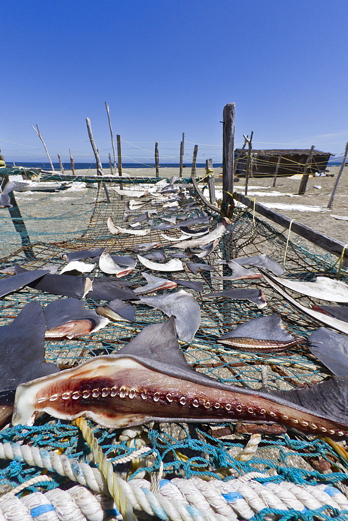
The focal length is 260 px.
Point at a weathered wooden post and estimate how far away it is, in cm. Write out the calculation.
Location: (227, 157)
Edges: (227, 215), (228, 103)
Size in the image = √((228 - 227)² + (215 - 103)²) = 112 px
Real size ≈ 114.4 cm
Distance from the camera = focal length × real size / size in the image = 260 × 114.4 / 112 = 265.6 cm
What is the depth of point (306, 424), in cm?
99.0
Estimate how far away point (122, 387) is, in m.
1.02
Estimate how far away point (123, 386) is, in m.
1.02
